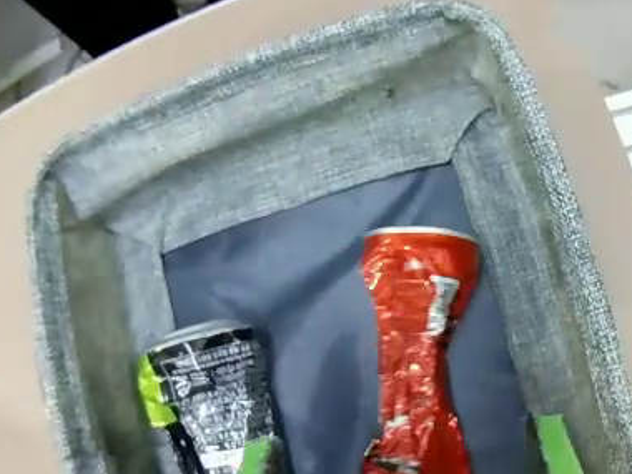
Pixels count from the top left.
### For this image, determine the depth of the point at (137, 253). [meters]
From the lens, the point at (137, 253) is about 0.317 m away.

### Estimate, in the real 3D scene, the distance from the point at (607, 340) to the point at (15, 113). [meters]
Straight-line distance, the point at (607, 340) to the point at (15, 113): 0.388 m.

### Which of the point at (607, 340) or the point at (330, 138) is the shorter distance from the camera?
Of the point at (607, 340) and the point at (330, 138), the one in front from the camera's view is the point at (607, 340).

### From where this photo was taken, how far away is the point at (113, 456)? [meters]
The z-distance from the camera to the point at (113, 456) is 0.257 m.

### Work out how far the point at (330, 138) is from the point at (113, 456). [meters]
The vector from the point at (330, 138) to the point at (113, 456) has a length of 0.181 m.

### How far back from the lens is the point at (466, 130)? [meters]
The image puts the point at (466, 130) at a depth of 0.279 m.

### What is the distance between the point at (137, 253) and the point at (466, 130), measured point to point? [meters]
The distance from the point at (137, 253) to the point at (466, 130) is 0.181 m.

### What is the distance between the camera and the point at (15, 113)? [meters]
The image puts the point at (15, 113) at a depth of 0.385 m.

